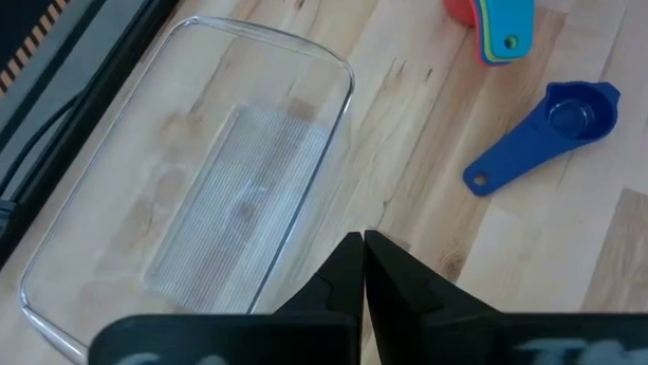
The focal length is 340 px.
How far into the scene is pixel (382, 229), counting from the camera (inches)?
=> 11.5in
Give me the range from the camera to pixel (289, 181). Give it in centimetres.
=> 32.1cm
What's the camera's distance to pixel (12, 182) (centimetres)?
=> 35.7cm
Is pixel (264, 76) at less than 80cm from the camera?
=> yes
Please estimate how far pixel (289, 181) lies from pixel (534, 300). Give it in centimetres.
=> 22.4cm
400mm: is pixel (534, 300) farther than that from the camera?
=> no
